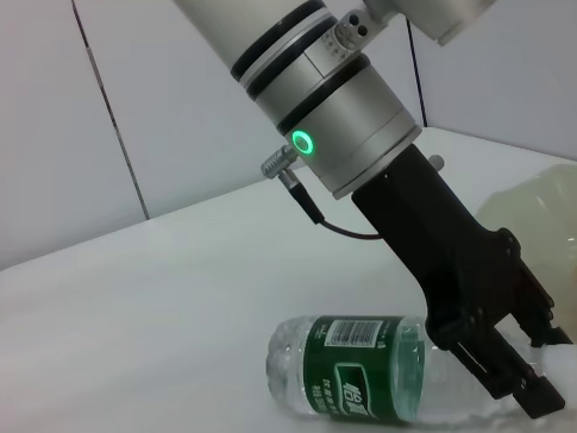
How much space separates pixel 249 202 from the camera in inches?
34.56

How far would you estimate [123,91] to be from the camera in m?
0.87

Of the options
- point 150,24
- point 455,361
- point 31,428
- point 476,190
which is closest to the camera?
point 455,361

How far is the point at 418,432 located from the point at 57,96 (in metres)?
0.61

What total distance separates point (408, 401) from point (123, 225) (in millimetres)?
595

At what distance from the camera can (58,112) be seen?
850 mm

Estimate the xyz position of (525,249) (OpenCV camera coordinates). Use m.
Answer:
(0.180, 0.025, 0.539)

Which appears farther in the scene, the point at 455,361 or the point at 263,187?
the point at 263,187

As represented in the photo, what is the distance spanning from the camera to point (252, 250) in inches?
28.87

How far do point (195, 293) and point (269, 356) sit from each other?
24.1cm

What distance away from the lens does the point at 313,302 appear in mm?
595

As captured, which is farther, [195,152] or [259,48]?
[195,152]

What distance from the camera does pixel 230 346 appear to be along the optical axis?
561 millimetres

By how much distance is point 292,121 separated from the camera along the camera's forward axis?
346mm

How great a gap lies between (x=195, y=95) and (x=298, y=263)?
0.32 metres

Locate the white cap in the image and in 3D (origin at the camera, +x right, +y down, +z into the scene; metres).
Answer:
(566, 369), at (0.144, 0.079, 0.367)

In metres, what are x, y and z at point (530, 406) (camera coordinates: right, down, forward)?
(0.122, 0.096, 0.358)

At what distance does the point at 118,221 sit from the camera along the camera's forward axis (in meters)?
0.91
